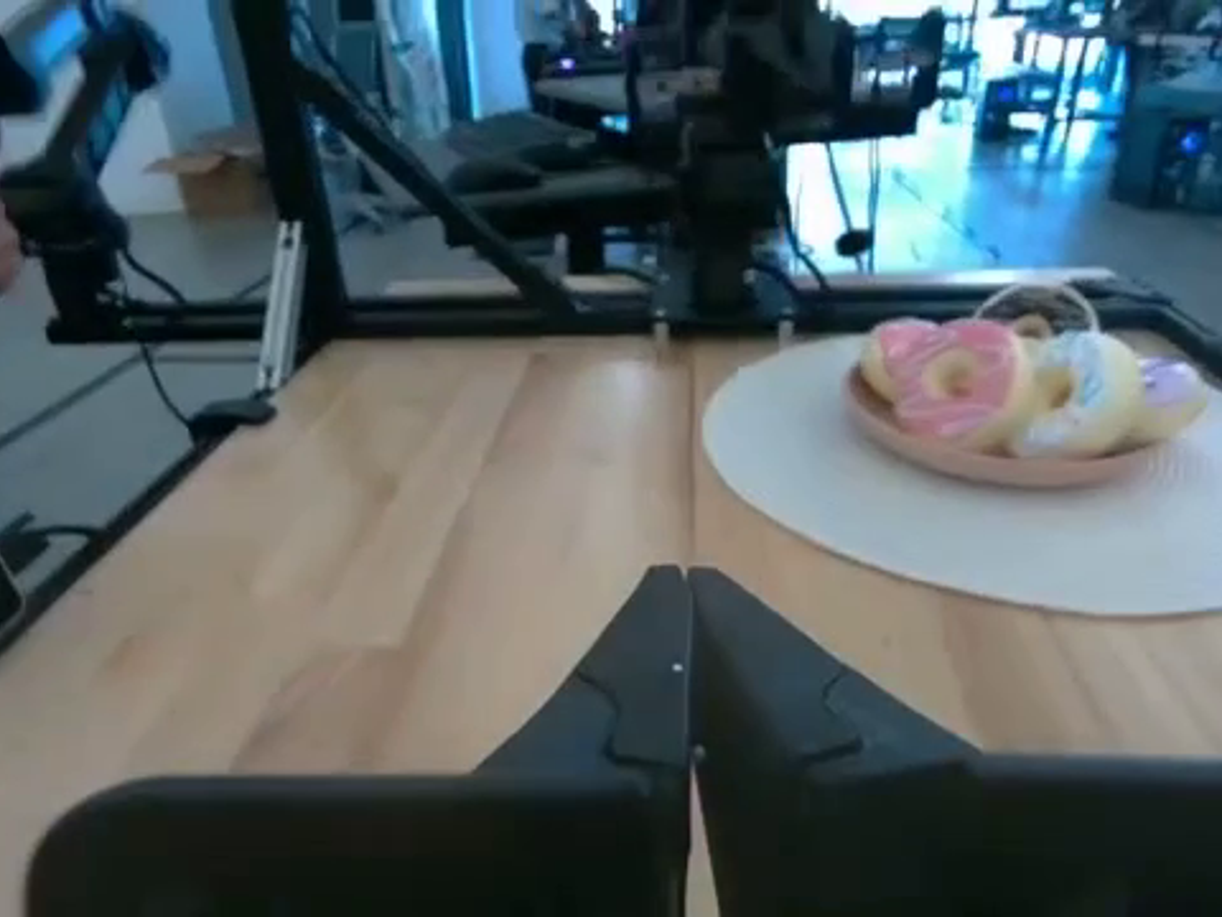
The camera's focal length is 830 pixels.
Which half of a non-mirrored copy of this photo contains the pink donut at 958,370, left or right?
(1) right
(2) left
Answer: 1
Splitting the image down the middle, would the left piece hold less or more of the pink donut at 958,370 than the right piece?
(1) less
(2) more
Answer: 1
